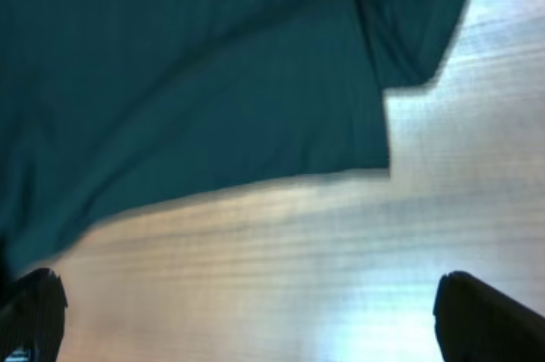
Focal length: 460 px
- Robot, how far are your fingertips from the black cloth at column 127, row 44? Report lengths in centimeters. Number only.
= 27.0
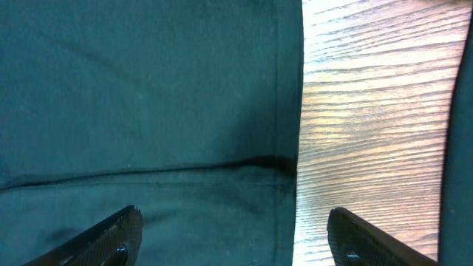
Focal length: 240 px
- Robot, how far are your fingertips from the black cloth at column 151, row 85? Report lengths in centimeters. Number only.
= 15.7
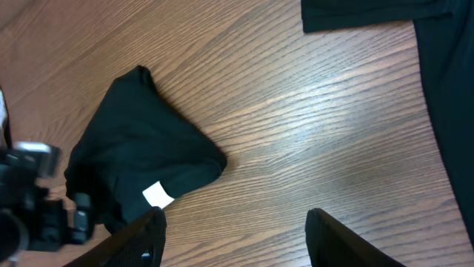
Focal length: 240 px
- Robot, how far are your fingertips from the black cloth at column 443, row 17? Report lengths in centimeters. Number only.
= 28.7
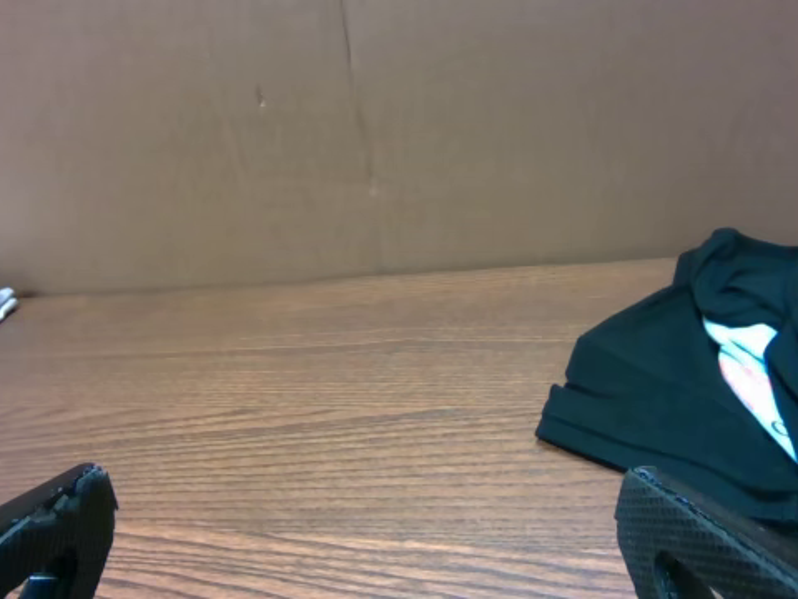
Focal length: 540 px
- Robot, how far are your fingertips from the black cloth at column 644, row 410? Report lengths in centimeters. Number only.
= 32.7
